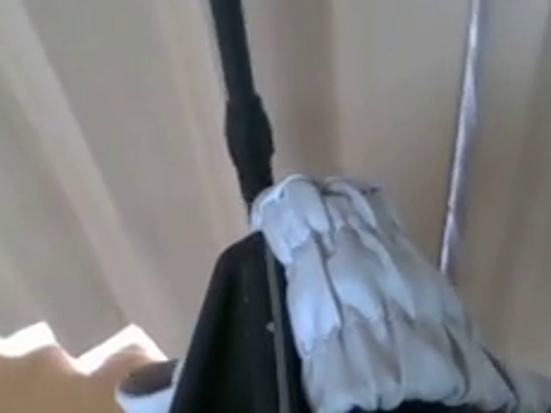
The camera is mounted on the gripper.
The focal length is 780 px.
Input: Of the spot at [411, 13] and the spot at [203, 63], which lies nearer to the camera? Answer in a sentence.
Output: Between the spot at [411, 13] and the spot at [203, 63], the one closer to the camera is the spot at [411, 13].
Input: Which is the closer of the two, the spot at [473, 292] or the spot at [168, 304]? Answer in a sentence.
Output: Between the spot at [473, 292] and the spot at [168, 304], the one that comes first in depth is the spot at [473, 292].
Input: depth check: the spot at [490, 146] vs the spot at [514, 280], which is farther
Answer in a sentence.
Output: As for the spot at [490, 146] and the spot at [514, 280], the farther away is the spot at [514, 280].
